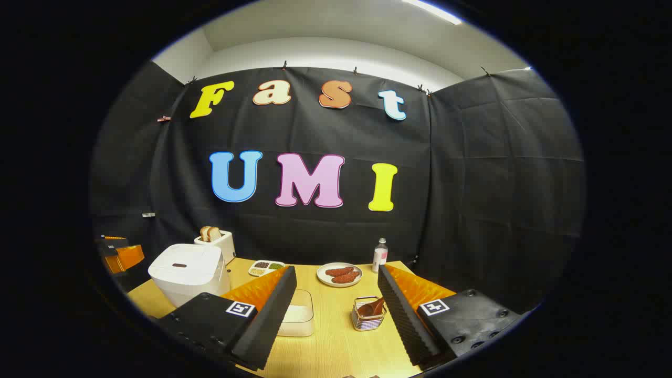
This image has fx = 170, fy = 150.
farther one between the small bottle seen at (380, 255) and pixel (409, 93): pixel (409, 93)
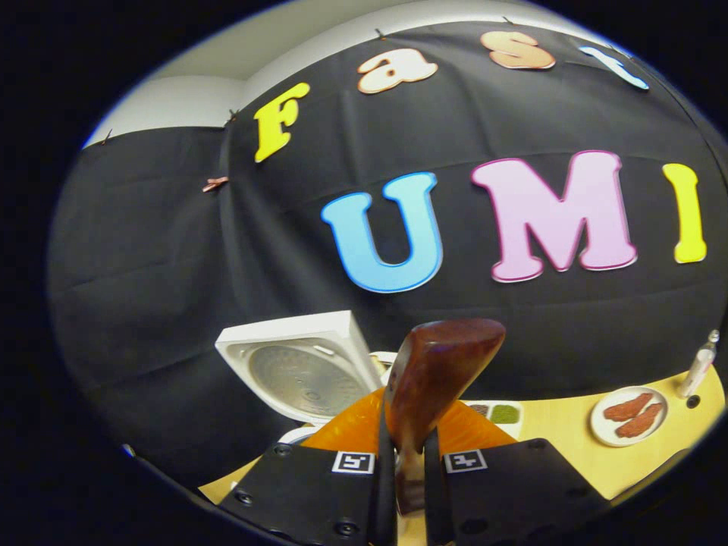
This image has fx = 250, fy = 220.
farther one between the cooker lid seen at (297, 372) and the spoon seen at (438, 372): the cooker lid
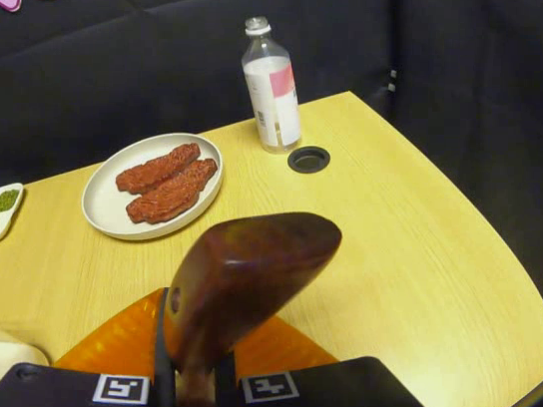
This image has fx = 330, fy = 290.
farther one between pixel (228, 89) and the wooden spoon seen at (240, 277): pixel (228, 89)
